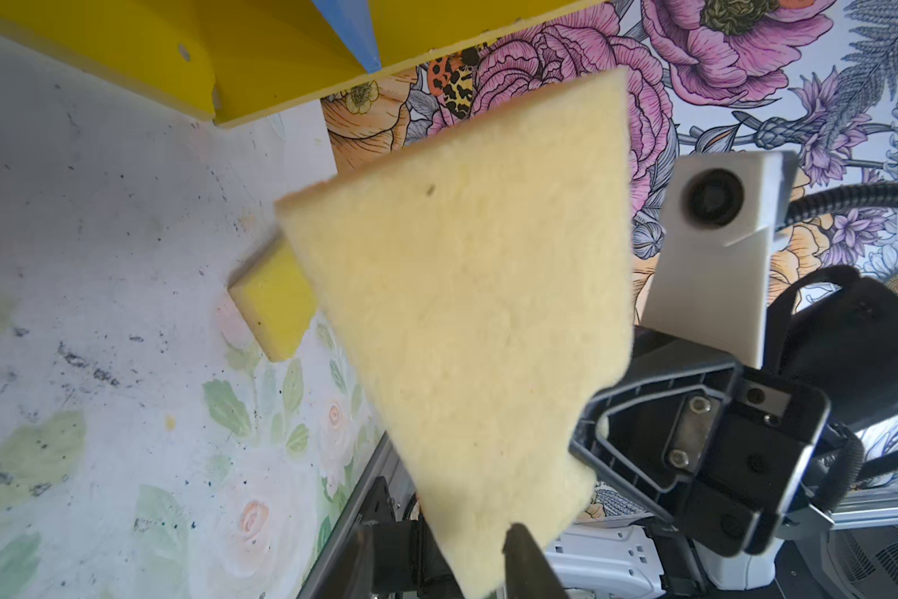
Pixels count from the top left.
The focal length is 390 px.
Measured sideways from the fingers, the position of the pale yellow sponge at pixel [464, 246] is 0.5cm right.
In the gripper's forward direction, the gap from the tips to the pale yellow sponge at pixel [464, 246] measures 1.0cm.
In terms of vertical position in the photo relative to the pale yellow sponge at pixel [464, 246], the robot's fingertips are further down.
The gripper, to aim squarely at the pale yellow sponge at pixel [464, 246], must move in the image up.
